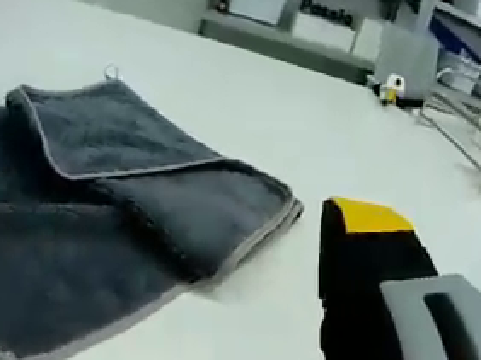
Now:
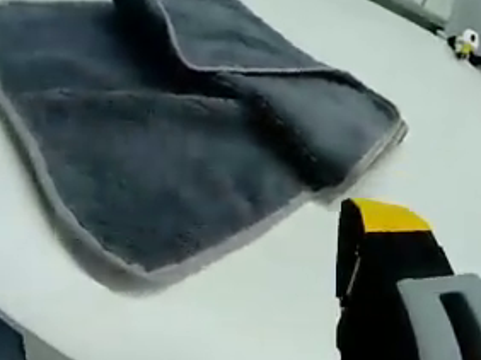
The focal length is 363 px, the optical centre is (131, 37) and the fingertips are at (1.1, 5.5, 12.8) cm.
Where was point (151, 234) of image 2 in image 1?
[24, 328]
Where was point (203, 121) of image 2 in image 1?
[76, 227]
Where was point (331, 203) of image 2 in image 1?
[209, 292]
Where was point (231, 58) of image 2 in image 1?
[110, 163]
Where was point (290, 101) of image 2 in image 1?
[165, 201]
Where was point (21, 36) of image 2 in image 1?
out of view
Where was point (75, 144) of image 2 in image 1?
out of view
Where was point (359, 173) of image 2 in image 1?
[231, 265]
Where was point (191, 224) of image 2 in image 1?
[61, 319]
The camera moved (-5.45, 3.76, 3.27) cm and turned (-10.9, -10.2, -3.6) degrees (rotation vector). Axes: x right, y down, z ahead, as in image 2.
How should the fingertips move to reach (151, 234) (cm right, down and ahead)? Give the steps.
Match in image 1: (24, 328)
Lens distortion: too large to triangulate
Depth by eye: about 17.0 cm
Right of the camera: about 1.0 cm
Down from the camera: about 10.4 cm
Offset = (right, down, depth) - fingertips = (1.0, 10.4, 17.0) - (1.1, 5.5, 12.8) = (-0.1, 4.9, 4.2) cm
Between the fingers? no
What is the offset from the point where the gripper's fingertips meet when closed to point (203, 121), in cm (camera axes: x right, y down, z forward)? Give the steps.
Match in image 1: (76, 227)
Lens distortion: too large to triangulate
Depth by eye: about 25.4 cm
Right of the camera: about 5.2 cm
Down from the camera: about 6.1 cm
Offset = (right, down, depth) - fingertips = (5.2, 6.1, 25.4) - (1.1, 5.5, 12.8) = (4.1, 0.6, 12.6) cm
Between the fingers? no
